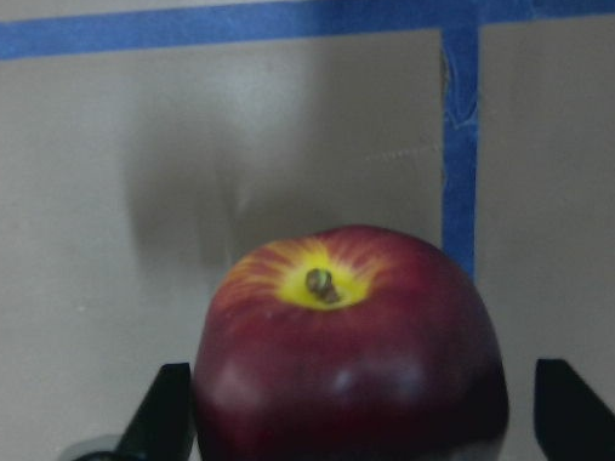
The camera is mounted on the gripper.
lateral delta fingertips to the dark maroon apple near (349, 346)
Left 0.5 centimeters
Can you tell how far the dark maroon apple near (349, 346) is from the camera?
Roughly 11.5 centimeters
